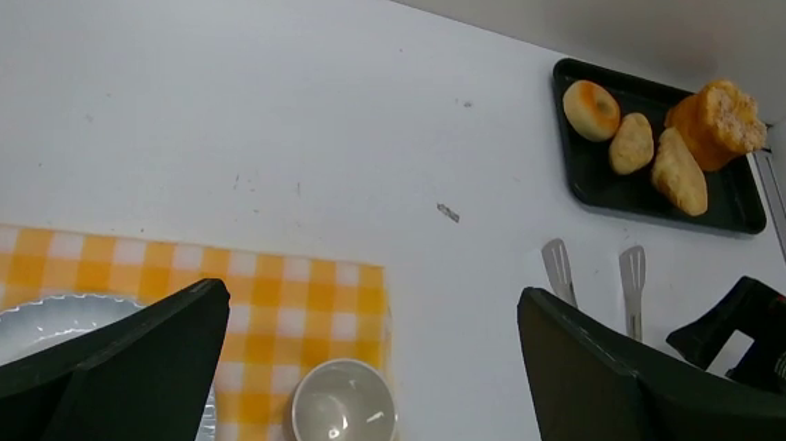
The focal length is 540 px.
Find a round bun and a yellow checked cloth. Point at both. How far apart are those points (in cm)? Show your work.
Round bun: at (592, 110), depth ≈ 71.1 cm
Yellow checked cloth: at (301, 312), depth ≈ 50.8 cm
Offset in the image plane ≈ 42.1 cm
Depth offset = 71.1 - 50.8 = 20.3 cm
Straight-line distance = √(offset in the image plane² + depth offset²) = √(42.1² + 20.3²) = 46.7 cm
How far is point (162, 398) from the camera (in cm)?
10.8
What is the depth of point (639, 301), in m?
0.67
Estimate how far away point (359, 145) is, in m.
0.62
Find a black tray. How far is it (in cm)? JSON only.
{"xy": [732, 195], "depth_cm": 82.1}
